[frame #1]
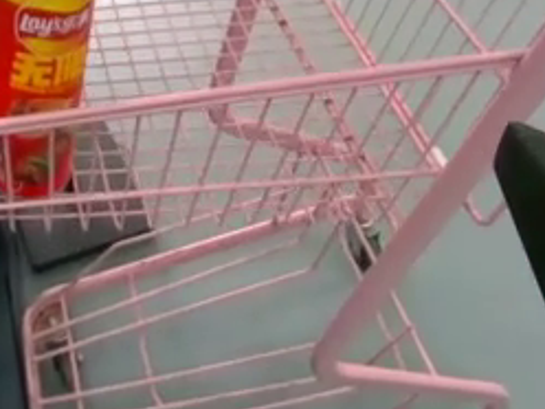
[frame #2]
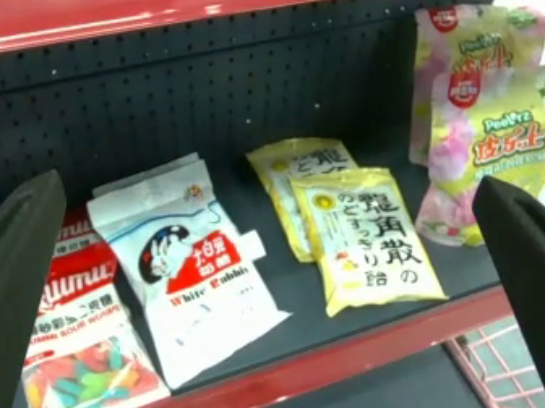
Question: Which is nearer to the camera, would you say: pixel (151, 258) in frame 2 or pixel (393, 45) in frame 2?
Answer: Pixel (151, 258) in frame 2.

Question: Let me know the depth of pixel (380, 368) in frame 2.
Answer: Roughly 920 millimeters.

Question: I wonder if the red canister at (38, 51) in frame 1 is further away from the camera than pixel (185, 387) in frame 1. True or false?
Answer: False.

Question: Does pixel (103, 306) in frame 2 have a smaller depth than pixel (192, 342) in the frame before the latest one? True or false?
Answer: True.

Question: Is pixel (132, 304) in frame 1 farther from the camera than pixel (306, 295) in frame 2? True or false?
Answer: True.

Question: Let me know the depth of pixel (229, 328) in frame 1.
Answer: Roughly 1154 millimeters.

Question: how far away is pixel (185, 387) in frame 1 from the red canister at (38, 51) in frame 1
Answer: Roughly 760 millimeters.

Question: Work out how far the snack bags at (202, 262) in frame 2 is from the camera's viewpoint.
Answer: Roughly 537 millimeters.

